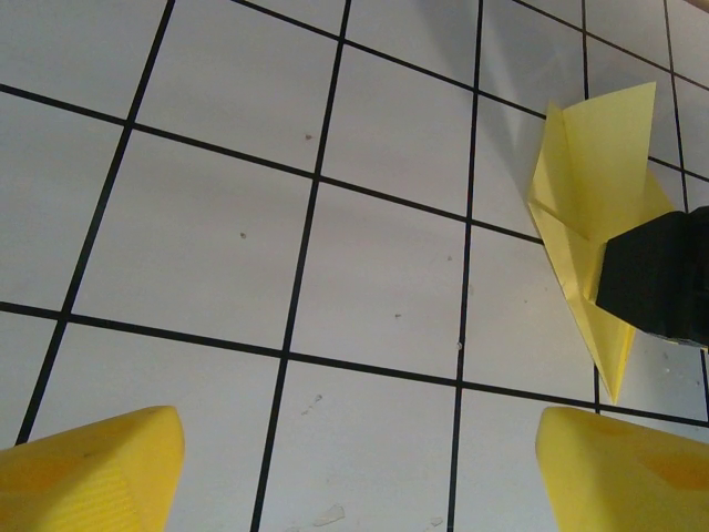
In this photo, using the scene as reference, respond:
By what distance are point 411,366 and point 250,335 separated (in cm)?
8.8

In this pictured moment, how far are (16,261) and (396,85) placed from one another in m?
0.229

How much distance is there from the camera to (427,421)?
0.766 feet

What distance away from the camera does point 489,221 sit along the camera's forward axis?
280mm

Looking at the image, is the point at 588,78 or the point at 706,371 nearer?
the point at 706,371

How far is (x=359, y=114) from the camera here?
268 mm

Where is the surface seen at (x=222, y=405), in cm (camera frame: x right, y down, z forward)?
(-6.1, 6.3, 20.3)

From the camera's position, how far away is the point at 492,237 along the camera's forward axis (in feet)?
0.911

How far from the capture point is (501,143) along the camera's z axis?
0.300 metres

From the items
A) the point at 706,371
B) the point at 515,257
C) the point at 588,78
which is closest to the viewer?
the point at 515,257

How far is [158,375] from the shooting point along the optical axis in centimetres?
19.7

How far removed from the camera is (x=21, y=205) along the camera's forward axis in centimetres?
19.6

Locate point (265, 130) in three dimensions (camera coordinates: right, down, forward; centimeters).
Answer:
(-4.9, -7.7, 24.5)

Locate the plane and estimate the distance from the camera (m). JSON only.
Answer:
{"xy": [598, 188], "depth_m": 0.299}

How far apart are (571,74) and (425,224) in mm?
197

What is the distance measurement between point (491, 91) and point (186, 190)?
0.722ft

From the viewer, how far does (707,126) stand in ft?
1.266

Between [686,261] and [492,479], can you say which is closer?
[686,261]
